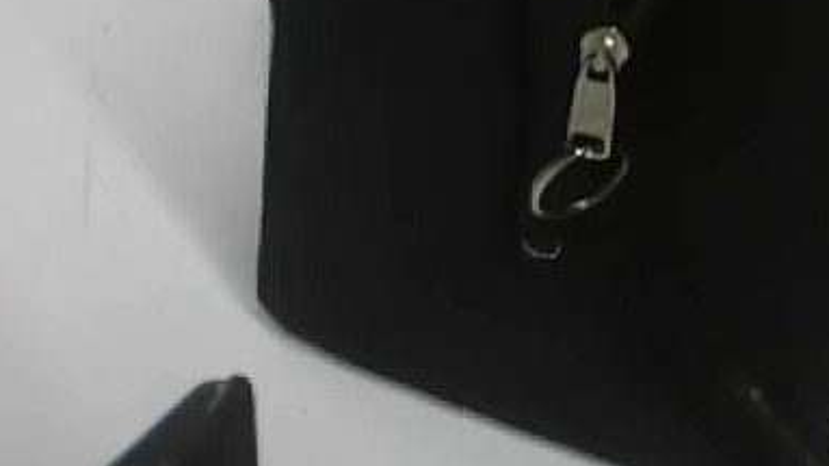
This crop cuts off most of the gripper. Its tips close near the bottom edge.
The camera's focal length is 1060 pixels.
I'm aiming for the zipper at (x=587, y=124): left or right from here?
Right
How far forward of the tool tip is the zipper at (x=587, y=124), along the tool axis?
Around 10.3 centimetres
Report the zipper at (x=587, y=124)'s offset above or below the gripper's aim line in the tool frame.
0.5 centimetres up
